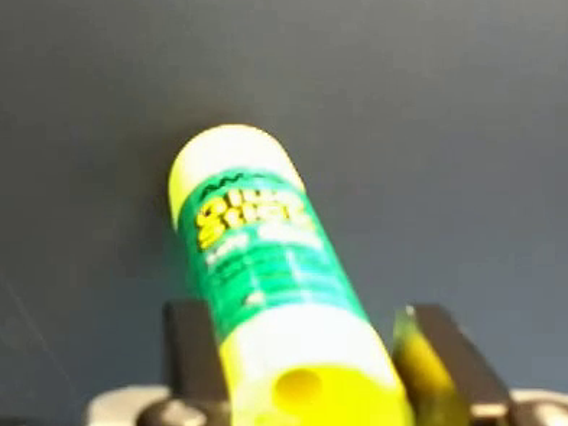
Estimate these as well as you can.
Which is nearer to us in this shot, the point at (567, 254) or the point at (236, 288)? Reply in plain English. The point at (236, 288), it seems.
In three-dimensional space, how far apart are the point at (427, 217) and the point at (341, 259)? Reply in plain English. It comes to 2.5 cm.
Has the point at (341, 259) got more than 12 cm of space between it and the camera? Return a boolean. true
Estimate the true distance between the point at (336, 182) and the point at (422, 185). Reply in plain English. Roughly 2.3 cm in a straight line.
Determine the distance from the point at (158, 94) to the point at (567, 254). Reply in plain English. About 11.7 cm.
For this image, is the point at (427, 217) less than 68 cm away from the camera? Return a boolean. true
